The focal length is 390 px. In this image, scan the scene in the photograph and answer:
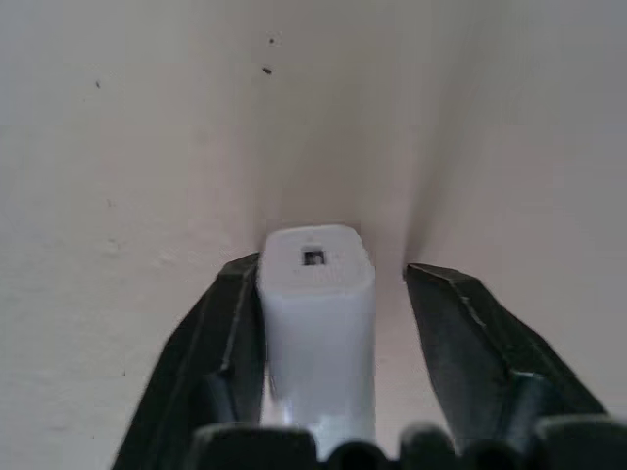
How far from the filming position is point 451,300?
0.077 meters

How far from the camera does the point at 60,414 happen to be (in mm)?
121

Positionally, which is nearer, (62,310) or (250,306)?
(250,306)

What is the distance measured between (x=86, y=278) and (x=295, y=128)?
69 millimetres

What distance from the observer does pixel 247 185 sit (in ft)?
0.318

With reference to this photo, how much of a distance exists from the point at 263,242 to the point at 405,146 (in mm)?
43

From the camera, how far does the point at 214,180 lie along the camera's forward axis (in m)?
0.096

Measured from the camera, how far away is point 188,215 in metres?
0.099

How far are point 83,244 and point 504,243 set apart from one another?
0.112 metres

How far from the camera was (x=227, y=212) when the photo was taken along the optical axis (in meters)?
0.099

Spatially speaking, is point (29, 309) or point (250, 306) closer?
point (250, 306)

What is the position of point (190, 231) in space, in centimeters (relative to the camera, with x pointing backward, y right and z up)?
(-10.0, -3.0, 0.0)

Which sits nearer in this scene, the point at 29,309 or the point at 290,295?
the point at 290,295

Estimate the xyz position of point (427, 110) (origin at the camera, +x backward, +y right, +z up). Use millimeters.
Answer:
(-91, 28, 29)

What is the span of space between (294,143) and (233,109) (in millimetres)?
16

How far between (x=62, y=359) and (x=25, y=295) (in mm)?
23

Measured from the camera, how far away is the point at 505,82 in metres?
0.090

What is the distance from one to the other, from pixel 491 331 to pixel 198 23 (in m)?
0.086

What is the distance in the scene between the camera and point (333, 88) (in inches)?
3.52

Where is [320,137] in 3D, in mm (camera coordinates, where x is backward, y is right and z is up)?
(-93, 3, 23)

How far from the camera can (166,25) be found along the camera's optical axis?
8.4 centimetres
